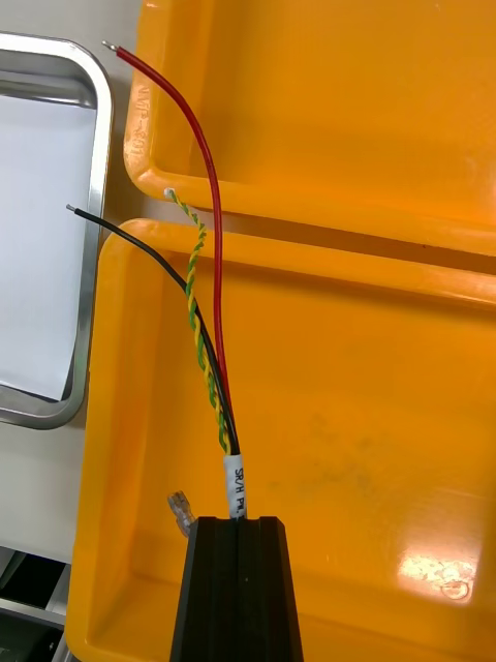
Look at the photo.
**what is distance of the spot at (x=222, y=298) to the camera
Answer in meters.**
Looking through the camera, the spot at (x=222, y=298) is about 0.291 meters away.

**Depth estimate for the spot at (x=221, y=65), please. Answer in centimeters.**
The estimated depth of the spot at (x=221, y=65) from the camera is 26.4 centimeters.

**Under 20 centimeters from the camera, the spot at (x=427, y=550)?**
no

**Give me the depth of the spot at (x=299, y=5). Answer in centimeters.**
From where the picture was taken, the spot at (x=299, y=5) is about 25.3 centimeters away.

